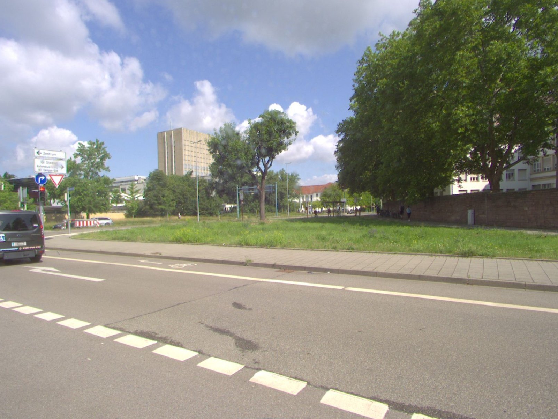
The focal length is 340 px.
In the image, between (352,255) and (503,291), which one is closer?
(503,291)

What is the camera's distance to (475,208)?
26.6m

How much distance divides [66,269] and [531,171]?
7818cm

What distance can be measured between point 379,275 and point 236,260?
458 centimetres

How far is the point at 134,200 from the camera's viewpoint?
7017 cm

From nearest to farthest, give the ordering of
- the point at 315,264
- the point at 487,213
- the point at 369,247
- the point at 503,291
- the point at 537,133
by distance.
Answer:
the point at 503,291
the point at 315,264
the point at 369,247
the point at 537,133
the point at 487,213

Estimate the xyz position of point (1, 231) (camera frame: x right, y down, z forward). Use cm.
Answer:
(-902, 68, 1080)

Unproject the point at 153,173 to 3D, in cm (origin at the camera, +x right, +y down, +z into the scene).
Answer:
(-2818, -772, 7633)

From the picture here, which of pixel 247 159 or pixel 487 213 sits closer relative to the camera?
pixel 487 213

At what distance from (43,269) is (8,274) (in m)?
1.08

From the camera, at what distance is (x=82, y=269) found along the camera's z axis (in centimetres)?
989

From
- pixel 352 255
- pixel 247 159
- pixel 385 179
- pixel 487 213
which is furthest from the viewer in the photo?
pixel 385 179

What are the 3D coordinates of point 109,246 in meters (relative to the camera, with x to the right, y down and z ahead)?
(-8.11, 1.69, 16.09)

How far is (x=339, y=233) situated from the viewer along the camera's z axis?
19.1m

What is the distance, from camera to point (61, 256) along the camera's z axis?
13.5 meters

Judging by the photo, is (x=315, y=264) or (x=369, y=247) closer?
(x=315, y=264)

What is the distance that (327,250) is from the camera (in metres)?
12.4

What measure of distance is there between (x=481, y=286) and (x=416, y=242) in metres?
5.65

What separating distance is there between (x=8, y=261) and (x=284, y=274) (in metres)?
10.3

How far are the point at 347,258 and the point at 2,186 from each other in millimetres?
54279

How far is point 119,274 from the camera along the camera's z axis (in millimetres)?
9147

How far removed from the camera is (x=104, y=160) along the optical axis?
63264 millimetres

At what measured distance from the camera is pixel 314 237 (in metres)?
17.7
